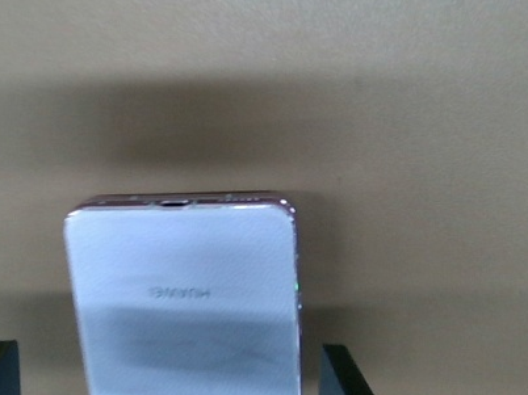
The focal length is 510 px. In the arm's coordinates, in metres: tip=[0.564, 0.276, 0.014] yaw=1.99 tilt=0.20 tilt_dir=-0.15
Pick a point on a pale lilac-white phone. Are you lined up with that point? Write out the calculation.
Pale lilac-white phone: pixel (183, 315)
Spot straight below the gripper: (174, 342)
Offset right in the picture ≈ 0.004 m
Offset up in the picture ≈ 0.010 m
Picture right, in the arm's axes = (cos(yaw), sin(yaw)) = (cos(1.99), sin(1.99)) = (-0.407, 0.913)
Picture up, in the arm's axes = (-sin(yaw), cos(yaw)) = (-0.913, -0.407)
Move = offset right × picture right + offset up × picture up = 0.004 × (-0.407, 0.913) + 0.010 × (-0.913, -0.407) = (-0.011, 0.000) m
New position = tip + move = (0.564, 0.276) + (-0.011, 0.000) = (0.553, 0.276) m
Distance to move = √((-0.011)² + 0.000²) = 0.011 m
Lined up (within 0.02 m)? 0.011 < 0.02, so yes
